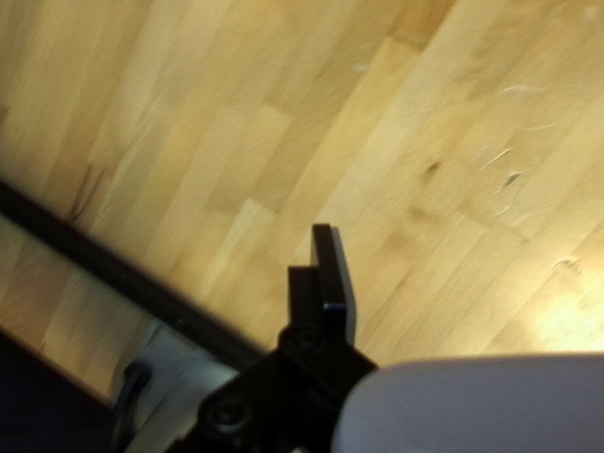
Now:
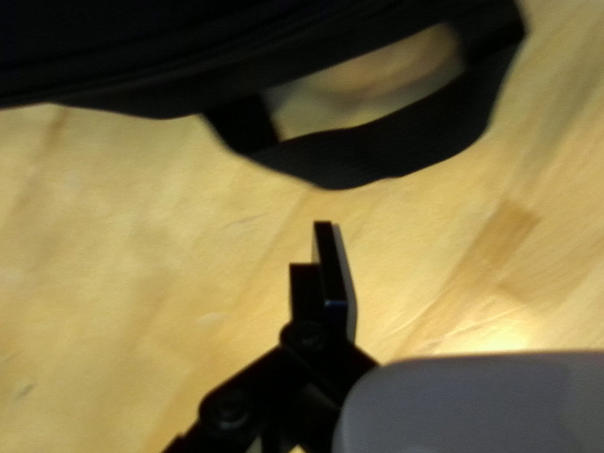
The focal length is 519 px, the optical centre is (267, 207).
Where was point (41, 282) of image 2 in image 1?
[545, 94]
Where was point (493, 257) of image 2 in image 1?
out of view
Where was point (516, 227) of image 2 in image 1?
out of view
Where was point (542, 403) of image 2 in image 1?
on the gripper
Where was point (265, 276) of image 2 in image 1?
out of view
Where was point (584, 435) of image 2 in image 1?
on the gripper
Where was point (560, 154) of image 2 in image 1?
out of view
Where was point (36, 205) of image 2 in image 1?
[553, 36]
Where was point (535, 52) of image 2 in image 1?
out of view
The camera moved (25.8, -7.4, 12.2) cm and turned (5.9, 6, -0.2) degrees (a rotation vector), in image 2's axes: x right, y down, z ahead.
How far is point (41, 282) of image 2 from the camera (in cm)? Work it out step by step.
Match in image 1: (545, 94)
Lens distortion: small
Without the rotation = (545, 94) rotated by (-5.9, -6, 0.2) degrees = (475, 154)
Shift in x = 475 − 41 = 434 px
Pixels from centre = 475 − 267 = 208 px
Depth = (focal length × move right − pixels from centre × move ahead) / shift = (519 × 25.8 − 208 × 12.2) / 434 = (13390.2 − 2537.6) / 434 = 10852.6 / 434 = 25.0 cm
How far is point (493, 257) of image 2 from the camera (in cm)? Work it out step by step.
Match in image 1: out of view, so can't triangulate
Depth by eye ≈ 21.4 cm
